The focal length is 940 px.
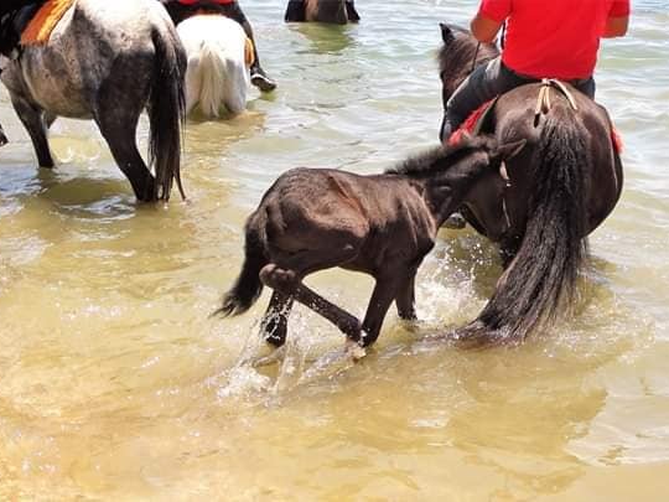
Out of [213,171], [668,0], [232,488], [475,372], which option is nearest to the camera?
[232,488]

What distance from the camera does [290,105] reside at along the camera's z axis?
981 cm

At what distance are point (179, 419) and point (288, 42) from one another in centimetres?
1019

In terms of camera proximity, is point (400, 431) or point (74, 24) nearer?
point (400, 431)

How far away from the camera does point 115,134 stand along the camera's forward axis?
254 inches

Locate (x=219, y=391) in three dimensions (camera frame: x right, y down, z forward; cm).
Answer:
(-48, 59, 399)

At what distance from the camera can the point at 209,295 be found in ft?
16.7

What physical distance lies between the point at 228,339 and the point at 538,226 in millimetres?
1592

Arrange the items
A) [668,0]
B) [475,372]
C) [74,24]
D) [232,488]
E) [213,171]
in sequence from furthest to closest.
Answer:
[668,0] → [213,171] → [74,24] → [475,372] → [232,488]

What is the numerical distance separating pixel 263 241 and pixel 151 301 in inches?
47.6

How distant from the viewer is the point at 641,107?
9304 mm

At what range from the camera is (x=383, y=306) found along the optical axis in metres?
4.33

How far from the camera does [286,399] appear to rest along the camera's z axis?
3.96m

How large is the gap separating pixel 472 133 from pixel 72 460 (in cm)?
256

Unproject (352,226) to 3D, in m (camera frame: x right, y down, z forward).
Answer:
(0.08, -0.10, 3.96)

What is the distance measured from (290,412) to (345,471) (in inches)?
20.8

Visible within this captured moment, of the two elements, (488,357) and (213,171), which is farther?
(213,171)

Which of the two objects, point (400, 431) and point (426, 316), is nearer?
point (400, 431)

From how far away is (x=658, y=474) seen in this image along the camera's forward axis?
3.38 metres

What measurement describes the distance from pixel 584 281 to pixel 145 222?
284cm

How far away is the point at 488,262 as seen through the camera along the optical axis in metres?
5.91

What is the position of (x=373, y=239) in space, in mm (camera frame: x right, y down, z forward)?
(173, -49, 4180)

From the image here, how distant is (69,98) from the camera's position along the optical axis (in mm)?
6569
